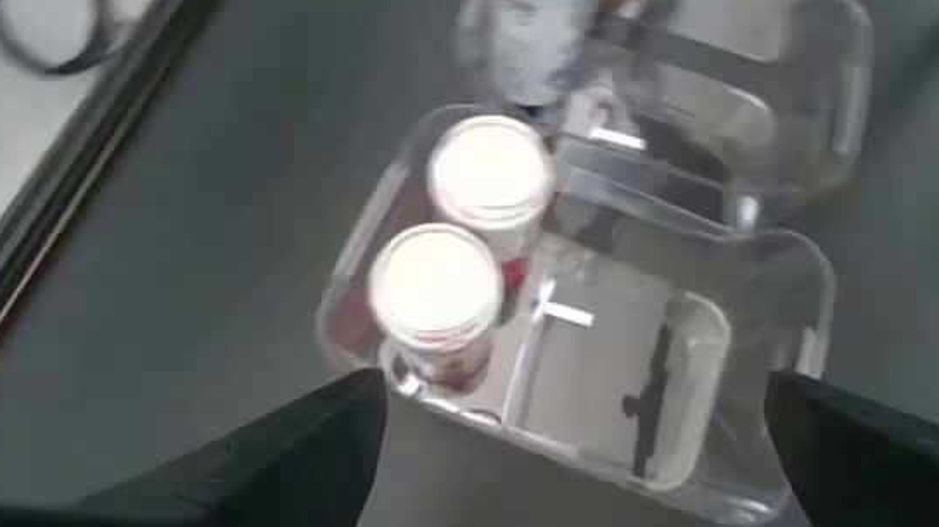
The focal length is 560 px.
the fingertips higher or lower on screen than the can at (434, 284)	lower
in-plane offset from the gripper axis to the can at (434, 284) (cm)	left: 5.6, down: 2.4
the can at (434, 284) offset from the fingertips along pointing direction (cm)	14.7
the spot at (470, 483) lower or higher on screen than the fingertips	lower
